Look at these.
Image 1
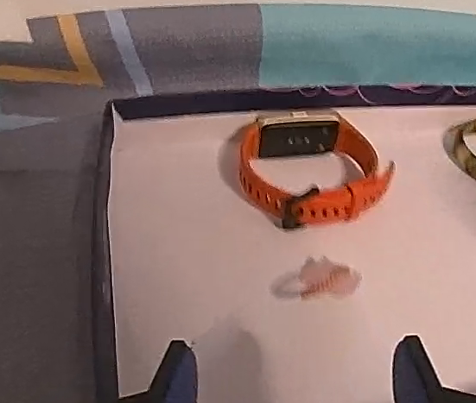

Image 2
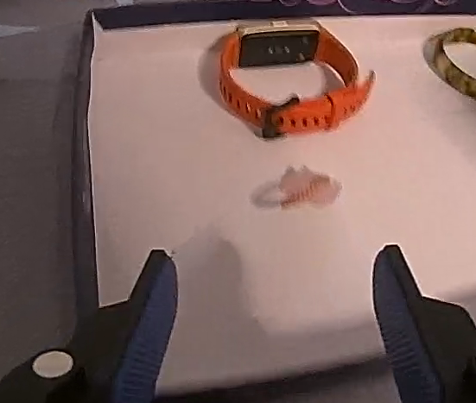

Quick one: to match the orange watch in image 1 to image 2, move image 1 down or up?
up
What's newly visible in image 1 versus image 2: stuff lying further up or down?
up
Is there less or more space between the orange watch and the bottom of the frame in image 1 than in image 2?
less
